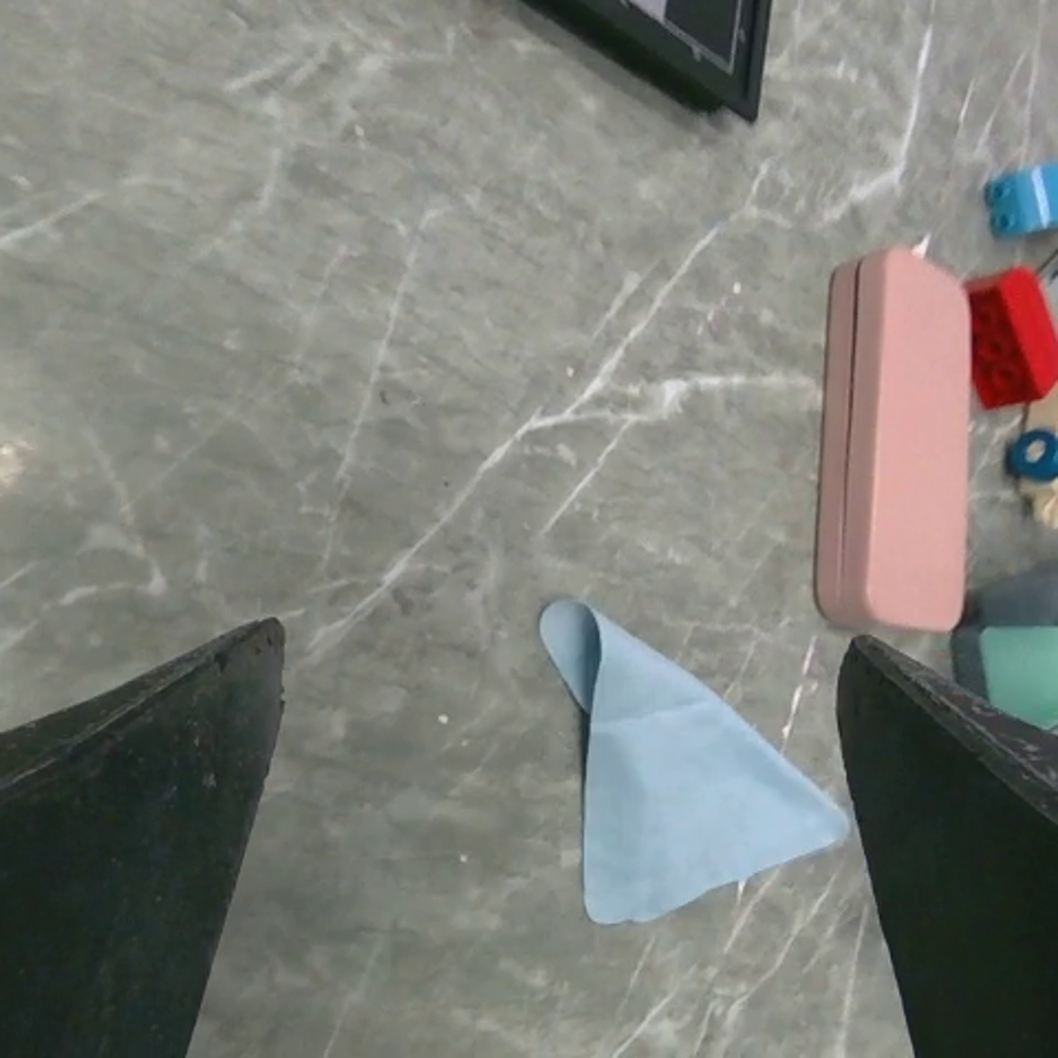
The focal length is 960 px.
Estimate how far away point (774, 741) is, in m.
0.385
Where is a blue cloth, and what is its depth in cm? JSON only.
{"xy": [706, 810], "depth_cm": 35.8}
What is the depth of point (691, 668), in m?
0.360
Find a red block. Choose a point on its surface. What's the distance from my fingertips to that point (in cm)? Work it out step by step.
Where the fingertips would meet: pixel (558, 647), depth: about 14.9 cm
Red block: pixel (1010, 320), depth: about 45.9 cm
Ahead = object depth - fingertip depth = 45.9 - 14.9 = 31.0 cm
Right of the fingertips: about 20.6 cm
Down from the fingertips: about -12.1 cm
Straight-line distance = sqrt(ahead^2 + right^2 + down^2) = sqrt(31.0^2 + 20.6^2 + (-12.1)^2) = 39.1 cm
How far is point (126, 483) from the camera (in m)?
0.245
